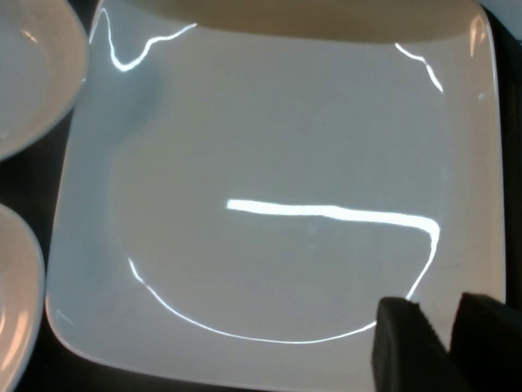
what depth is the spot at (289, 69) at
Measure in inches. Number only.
12.1
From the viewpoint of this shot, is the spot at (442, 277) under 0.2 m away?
no
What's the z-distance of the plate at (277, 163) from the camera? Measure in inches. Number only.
11.5
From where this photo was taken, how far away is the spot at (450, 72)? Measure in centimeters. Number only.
30.2
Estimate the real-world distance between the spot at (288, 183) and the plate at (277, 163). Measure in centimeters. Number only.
1.4
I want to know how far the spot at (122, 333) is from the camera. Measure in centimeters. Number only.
26.4
